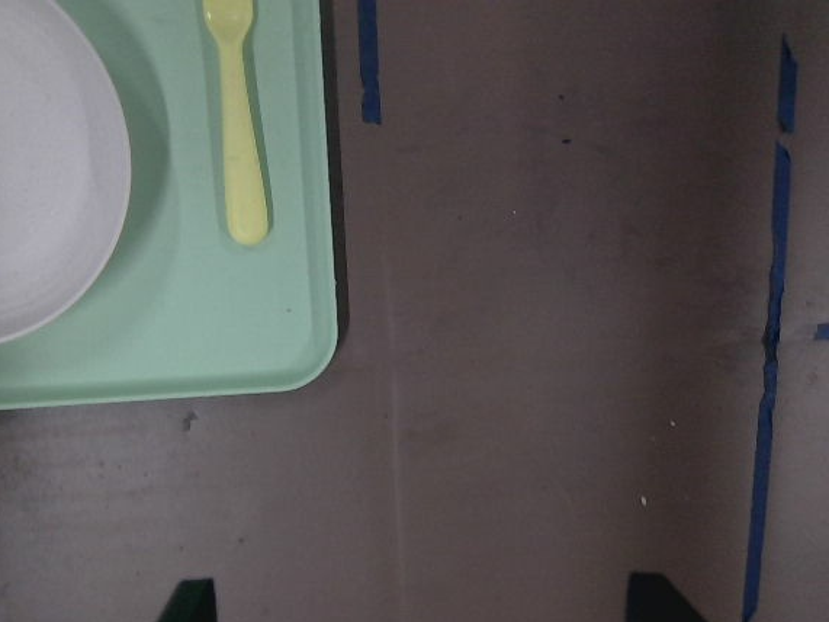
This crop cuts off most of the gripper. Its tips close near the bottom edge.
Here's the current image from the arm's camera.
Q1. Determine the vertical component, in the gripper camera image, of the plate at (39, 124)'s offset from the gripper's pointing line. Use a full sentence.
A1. In gripper coordinates, the vertical delta from the gripper's pointing axis to the plate at (39, 124) is 15.4 centimetres up.

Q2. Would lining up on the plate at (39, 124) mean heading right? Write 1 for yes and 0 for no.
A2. 0

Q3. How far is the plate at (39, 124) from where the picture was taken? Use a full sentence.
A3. The depth at the plate at (39, 124) is 35.6 centimetres.

